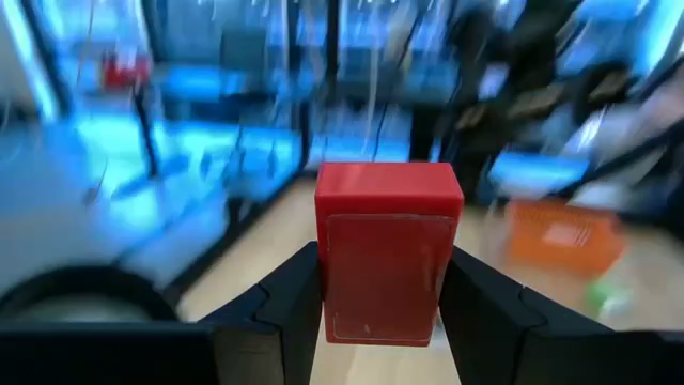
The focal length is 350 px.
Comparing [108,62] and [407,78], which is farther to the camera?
[108,62]

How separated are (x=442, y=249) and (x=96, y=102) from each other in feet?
16.064

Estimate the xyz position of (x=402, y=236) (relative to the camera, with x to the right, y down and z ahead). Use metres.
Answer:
(0.014, 0.010, 0.087)

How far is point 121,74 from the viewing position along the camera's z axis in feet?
8.479

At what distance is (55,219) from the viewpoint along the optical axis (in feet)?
7.777

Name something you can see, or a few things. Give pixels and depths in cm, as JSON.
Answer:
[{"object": "red block", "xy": [387, 257], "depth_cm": 9.1}]

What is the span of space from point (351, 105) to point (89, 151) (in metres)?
3.575

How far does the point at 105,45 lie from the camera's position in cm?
381.5

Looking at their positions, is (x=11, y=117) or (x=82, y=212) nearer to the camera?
(x=82, y=212)

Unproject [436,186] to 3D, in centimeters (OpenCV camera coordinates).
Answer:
(2.2, -0.2, 8.5)

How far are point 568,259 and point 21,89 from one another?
550.7 cm

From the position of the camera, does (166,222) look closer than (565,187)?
No

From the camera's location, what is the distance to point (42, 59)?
3.890 meters

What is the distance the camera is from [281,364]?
0.059 meters

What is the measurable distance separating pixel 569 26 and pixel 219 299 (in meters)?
0.556

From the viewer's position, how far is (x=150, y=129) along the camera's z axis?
297.2 centimetres

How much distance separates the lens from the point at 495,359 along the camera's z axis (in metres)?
0.067

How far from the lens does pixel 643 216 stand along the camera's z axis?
26.35 inches
